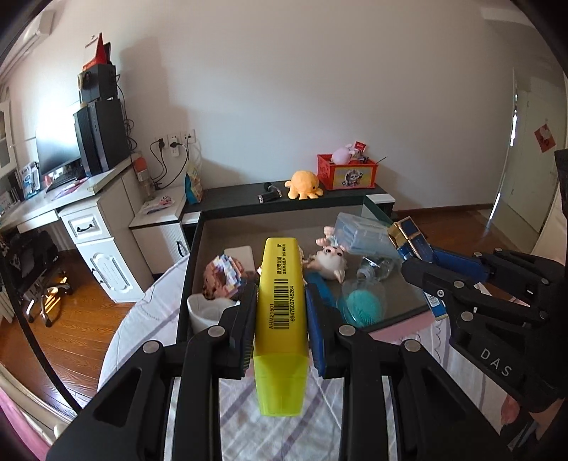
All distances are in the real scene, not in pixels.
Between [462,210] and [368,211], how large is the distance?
8.108 ft

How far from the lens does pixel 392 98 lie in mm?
1151

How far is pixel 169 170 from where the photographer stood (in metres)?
1.17

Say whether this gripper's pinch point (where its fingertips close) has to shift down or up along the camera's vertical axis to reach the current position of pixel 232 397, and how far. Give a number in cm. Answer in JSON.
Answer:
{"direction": "down", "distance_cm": 12.0}

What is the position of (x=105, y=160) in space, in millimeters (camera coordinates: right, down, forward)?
(-846, -357, 777)

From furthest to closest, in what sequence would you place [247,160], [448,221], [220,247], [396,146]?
[448,221]
[396,146]
[247,160]
[220,247]

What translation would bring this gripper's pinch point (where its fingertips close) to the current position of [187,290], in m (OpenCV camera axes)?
(-0.094, 0.024, 0.076)

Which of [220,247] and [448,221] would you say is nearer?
[220,247]

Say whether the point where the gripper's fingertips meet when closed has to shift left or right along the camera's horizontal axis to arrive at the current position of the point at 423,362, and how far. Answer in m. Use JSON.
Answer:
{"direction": "right", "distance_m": 0.051}

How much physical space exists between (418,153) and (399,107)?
0.42 metres

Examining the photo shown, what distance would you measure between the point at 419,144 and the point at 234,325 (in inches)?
73.72

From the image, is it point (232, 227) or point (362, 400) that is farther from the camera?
point (232, 227)

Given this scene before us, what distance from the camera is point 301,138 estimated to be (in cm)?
124.6

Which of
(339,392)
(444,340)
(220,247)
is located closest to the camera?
(339,392)

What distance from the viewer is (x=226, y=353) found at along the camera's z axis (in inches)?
2.76

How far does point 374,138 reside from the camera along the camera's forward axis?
1.31 meters

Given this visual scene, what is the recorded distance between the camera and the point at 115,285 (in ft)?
3.12

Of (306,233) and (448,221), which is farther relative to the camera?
(448,221)

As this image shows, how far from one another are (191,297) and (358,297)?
0.573 ft

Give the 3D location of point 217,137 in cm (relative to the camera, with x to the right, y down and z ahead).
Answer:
(-35.7, -55.6, 115.3)

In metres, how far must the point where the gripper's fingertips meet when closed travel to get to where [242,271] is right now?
0.12

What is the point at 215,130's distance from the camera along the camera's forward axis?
1127 millimetres

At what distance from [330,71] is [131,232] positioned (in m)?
1.46

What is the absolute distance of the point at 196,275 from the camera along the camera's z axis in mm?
240

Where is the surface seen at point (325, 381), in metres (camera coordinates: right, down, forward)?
(0.046, 0.144, 0.173)

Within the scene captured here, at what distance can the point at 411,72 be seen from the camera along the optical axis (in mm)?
1035

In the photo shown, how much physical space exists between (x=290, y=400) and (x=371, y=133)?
155.5 cm
